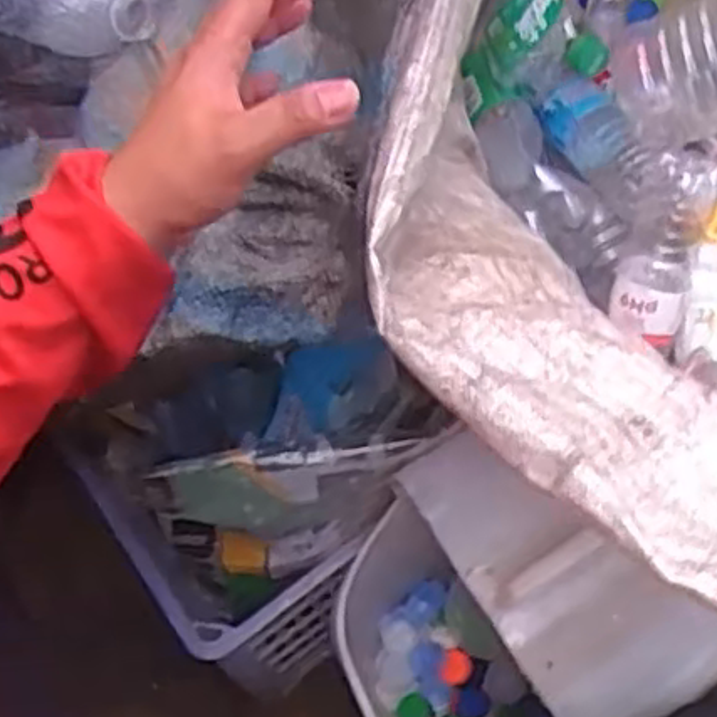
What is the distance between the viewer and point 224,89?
0.413 m

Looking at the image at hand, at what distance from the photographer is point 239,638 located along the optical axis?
77.6 centimetres

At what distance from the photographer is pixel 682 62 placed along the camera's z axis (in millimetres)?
810

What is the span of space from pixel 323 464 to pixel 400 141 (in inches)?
9.38

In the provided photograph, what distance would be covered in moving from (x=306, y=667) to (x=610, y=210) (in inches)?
20.26

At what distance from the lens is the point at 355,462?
667 millimetres

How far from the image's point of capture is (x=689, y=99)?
836 mm

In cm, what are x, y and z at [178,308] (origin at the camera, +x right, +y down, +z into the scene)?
(-9.6, -2.7, 57.3)

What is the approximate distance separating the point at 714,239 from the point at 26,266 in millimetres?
611

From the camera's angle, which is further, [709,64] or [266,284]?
[709,64]

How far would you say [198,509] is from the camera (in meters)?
0.678

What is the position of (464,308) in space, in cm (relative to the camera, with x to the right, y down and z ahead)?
(5.8, -2.7, 56.6)

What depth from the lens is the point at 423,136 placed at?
51.1 cm

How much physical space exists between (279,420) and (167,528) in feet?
0.375

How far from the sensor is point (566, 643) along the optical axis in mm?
675

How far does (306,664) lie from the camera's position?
1.006 m

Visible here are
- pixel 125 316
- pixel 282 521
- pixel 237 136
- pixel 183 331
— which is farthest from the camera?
pixel 282 521

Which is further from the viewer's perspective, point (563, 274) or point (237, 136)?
point (563, 274)

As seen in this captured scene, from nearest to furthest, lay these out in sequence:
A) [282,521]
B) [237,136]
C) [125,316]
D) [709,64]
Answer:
[237,136]
[125,316]
[282,521]
[709,64]

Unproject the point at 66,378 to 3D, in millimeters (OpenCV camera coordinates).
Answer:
(-121, 9, 444)

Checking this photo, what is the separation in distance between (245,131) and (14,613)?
75.1cm

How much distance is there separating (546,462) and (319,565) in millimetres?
373

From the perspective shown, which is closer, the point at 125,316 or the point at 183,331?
the point at 125,316
